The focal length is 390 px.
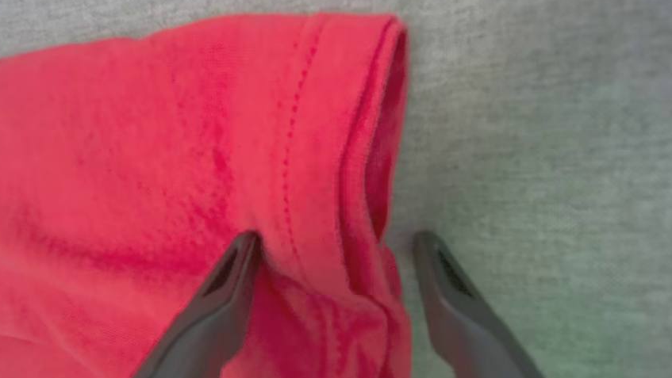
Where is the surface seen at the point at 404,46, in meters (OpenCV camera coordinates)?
(0.015, -0.031, 0.087)

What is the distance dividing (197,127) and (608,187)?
0.098m

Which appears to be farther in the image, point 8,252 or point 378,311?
point 8,252

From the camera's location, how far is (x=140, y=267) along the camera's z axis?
0.117 meters

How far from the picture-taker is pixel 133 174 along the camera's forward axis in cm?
11.2

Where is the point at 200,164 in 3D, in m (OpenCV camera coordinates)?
(-0.036, -0.007, 0.105)

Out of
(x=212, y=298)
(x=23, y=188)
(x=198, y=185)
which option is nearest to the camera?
(x=212, y=298)

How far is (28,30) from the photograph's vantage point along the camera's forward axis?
0.120 metres

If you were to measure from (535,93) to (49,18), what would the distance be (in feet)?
0.446

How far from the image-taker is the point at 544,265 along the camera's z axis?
0.088 metres

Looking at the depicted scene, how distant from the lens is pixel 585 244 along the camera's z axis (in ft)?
0.280

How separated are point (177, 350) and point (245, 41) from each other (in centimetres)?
7.0

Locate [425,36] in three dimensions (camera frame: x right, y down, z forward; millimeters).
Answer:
(20, -34, 88)

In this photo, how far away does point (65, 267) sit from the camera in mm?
123

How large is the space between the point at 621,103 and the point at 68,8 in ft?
0.475

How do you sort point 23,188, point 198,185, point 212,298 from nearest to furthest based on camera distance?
1. point 212,298
2. point 198,185
3. point 23,188

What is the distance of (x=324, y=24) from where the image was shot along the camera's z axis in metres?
0.087

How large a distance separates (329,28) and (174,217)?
0.066 meters

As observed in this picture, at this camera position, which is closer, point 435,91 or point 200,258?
point 435,91

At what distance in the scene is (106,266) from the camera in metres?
0.120

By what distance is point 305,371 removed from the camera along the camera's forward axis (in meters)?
0.107

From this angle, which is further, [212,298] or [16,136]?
[16,136]
